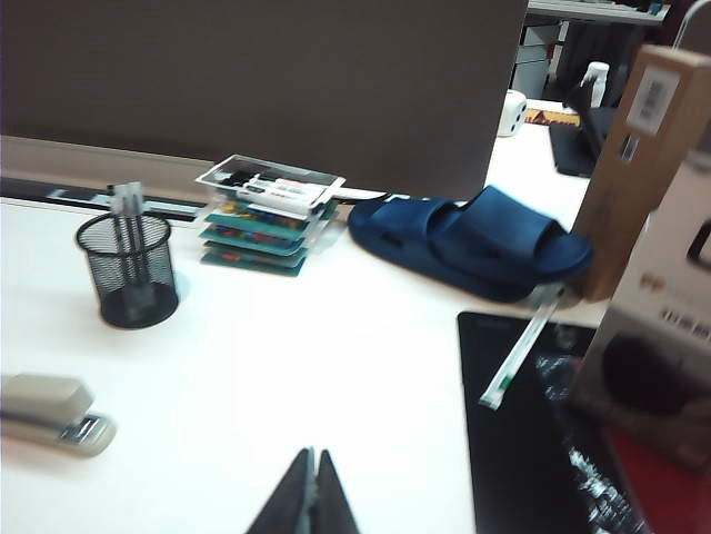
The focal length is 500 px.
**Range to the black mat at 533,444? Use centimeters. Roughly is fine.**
45 centimeters

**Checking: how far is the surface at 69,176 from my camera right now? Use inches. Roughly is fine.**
32 inches

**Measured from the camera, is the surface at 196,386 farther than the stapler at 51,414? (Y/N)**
Y

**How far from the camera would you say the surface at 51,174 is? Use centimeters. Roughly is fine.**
82 centimeters

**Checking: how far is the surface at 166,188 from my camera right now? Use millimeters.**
805 millimeters

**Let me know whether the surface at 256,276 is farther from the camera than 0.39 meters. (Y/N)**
Y

